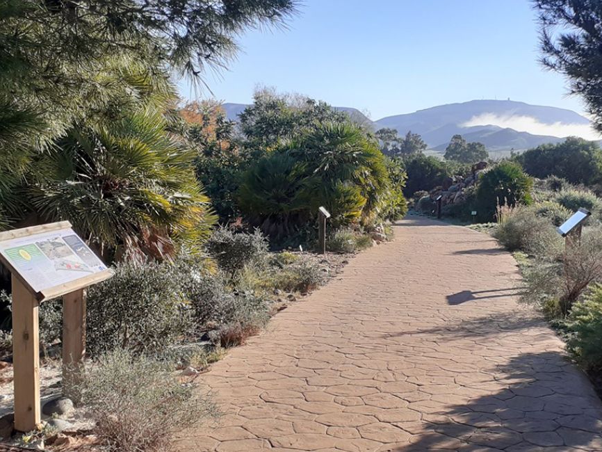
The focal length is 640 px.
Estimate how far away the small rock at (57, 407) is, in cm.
460.9
